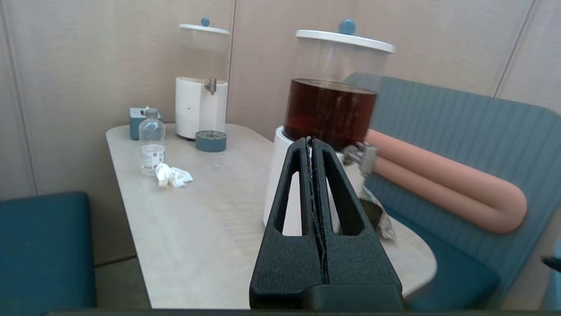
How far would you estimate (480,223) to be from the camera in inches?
44.77

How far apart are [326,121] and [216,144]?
0.657 metres

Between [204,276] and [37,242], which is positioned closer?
[204,276]

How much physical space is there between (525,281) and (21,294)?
1.643 metres

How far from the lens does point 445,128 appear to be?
4.030 ft

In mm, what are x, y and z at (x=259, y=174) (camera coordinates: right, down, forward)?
(-72, 43, 973)

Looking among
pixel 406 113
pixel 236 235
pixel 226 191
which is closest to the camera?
pixel 236 235

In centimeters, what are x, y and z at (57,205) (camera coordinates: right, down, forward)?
(-85.1, 16.5, 107.6)

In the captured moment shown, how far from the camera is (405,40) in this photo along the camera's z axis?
1415mm

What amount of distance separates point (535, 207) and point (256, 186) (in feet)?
3.340

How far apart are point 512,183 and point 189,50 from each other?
1.424 m

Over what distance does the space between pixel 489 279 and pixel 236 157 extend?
1.107 meters

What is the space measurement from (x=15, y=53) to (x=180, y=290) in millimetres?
1040

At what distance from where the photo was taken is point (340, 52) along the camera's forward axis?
20.35 inches

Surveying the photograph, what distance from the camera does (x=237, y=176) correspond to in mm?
943

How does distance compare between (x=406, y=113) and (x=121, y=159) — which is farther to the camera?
(x=406, y=113)

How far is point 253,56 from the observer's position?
1422 mm

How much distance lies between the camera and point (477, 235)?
1.191 metres

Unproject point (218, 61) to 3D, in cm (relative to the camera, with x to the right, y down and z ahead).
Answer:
(-29.5, -47.9, 135.6)

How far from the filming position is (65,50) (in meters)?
1.025

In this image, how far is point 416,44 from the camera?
137.2cm

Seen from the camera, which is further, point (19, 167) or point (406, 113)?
point (406, 113)

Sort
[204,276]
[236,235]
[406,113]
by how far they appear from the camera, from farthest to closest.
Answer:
1. [406,113]
2. [236,235]
3. [204,276]
